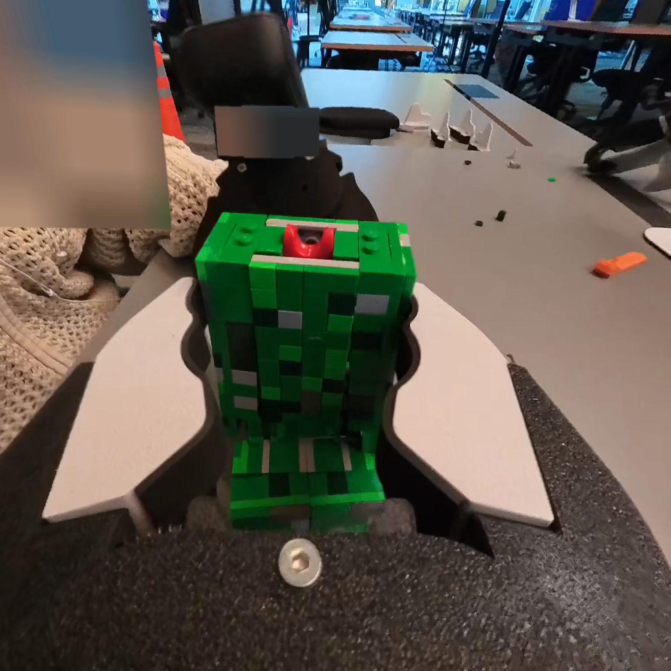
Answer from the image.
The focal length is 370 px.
**Question:** Estimate depth: the point at (379, 48). Roughly is fine.
**Answer:** ~231 centimetres.

**Question:** Which one is farther, camera-wise: the point at (383, 301) or the point at (443, 492)?
**Answer:** The point at (383, 301).

**Question:** Depth to the point at (165, 400), please. Roughly is fine.
**Answer:** ~8 centimetres.

**Question:** How far off is the point at (227, 286) from whoever took this picture? Roughly is fine.
**Answer:** ~11 centimetres.

**Question:** The point at (135, 475) — depth? Roughly is fine.
**Answer:** ~6 centimetres.

**Question:** Find the distance between the point at (19, 284) and the camera. Roughly is fine.
**Answer:** ~28 centimetres.

